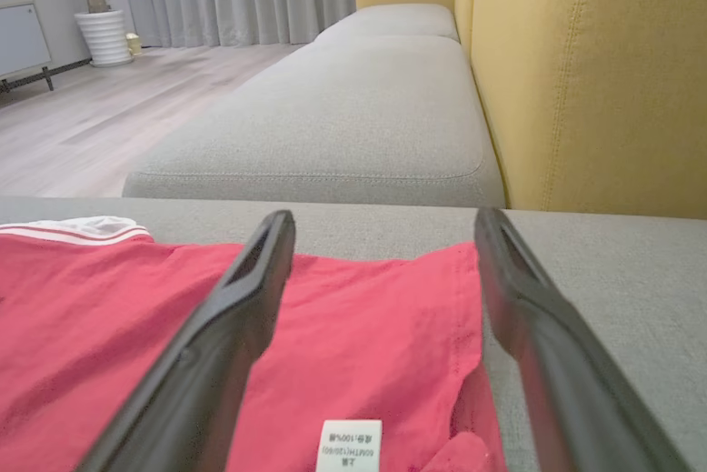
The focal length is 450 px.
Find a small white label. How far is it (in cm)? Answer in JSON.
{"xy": [352, 436], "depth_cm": 17.4}
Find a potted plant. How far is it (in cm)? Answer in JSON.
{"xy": [101, 15], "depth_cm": 310.7}
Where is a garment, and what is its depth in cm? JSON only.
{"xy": [12, 347], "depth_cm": 25.9}
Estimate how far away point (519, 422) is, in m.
0.219
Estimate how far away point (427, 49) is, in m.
1.256
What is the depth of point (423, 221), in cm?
40.9
